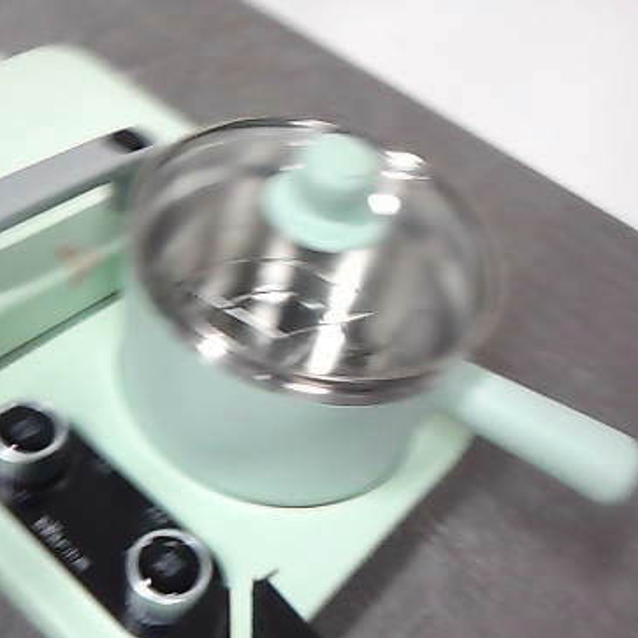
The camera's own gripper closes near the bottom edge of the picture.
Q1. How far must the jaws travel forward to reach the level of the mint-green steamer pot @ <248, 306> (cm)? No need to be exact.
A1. 28

